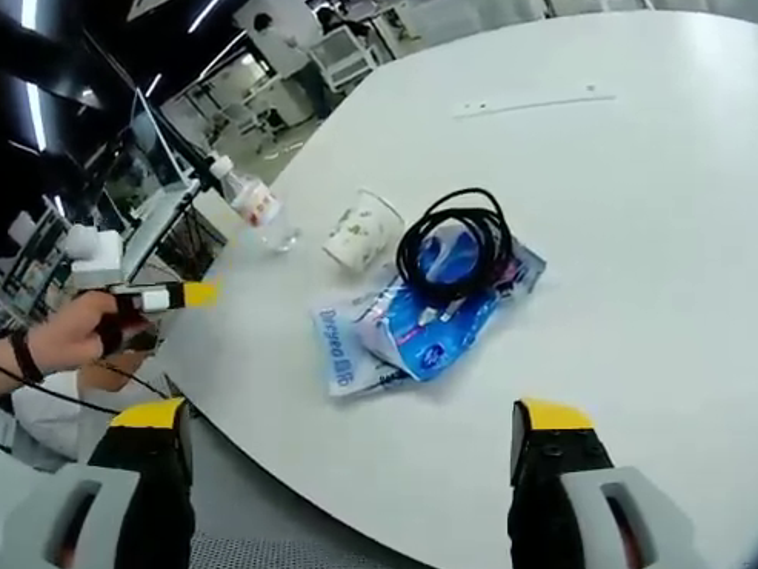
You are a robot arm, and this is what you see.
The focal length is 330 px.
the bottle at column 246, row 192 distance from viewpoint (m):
0.442
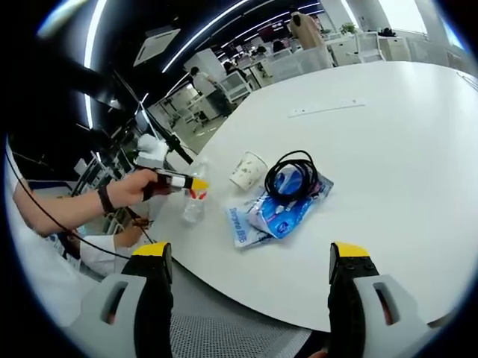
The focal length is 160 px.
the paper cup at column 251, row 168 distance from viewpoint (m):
0.363
